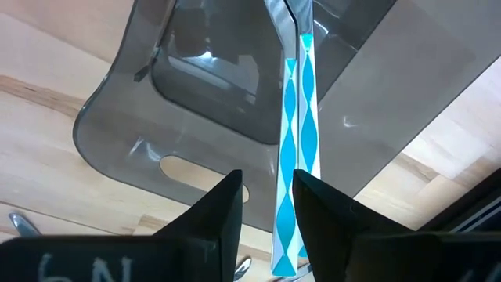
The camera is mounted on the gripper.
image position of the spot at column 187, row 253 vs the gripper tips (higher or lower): lower
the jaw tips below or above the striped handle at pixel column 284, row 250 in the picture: above
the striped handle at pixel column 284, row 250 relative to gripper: right 9 millimeters, then down 47 millimeters, then forward 10 millimeters
